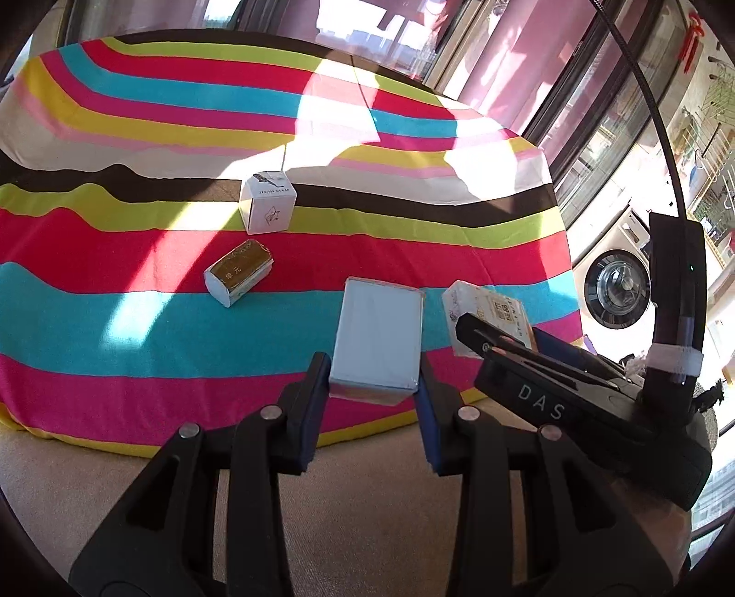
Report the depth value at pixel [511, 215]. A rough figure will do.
403 mm

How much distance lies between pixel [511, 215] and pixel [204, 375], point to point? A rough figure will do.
448 mm

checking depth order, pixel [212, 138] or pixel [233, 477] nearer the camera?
pixel [233, 477]

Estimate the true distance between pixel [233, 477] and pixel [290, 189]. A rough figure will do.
211 mm

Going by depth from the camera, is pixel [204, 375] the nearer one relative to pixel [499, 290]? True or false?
true

